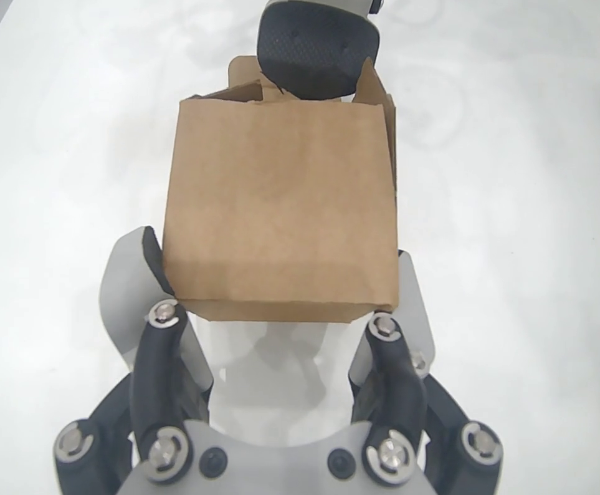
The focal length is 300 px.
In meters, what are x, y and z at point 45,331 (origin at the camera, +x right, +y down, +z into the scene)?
(-0.147, 0.049, 0.157)

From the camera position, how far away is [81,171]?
0.624 ft

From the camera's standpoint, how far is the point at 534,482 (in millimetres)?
148

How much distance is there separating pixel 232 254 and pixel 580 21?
1.298 feet

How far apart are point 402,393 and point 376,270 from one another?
3.8cm

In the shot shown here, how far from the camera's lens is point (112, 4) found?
24.1cm

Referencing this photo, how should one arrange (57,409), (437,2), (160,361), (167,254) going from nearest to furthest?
1. (160,361)
2. (167,254)
3. (57,409)
4. (437,2)

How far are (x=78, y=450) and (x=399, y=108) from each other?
0.249 m

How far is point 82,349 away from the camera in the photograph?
0.156 metres

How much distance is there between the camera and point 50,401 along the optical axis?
146mm

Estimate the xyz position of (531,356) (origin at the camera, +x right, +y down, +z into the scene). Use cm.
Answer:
(13.2, 6.2, 17.0)

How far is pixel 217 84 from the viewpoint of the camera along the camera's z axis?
0.218 meters

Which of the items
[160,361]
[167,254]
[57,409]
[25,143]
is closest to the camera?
[160,361]

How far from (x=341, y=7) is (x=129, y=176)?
0.157 m

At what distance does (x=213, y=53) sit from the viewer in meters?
0.227

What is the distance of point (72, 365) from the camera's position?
153 mm

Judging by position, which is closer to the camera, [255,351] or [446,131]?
[255,351]

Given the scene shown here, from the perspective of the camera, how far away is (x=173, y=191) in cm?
10.1

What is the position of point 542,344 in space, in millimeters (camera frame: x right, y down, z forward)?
(140, 56, 173)

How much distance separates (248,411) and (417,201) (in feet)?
0.527

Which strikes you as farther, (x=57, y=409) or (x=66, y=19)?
(x=66, y=19)

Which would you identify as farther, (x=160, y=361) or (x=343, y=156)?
(x=343, y=156)
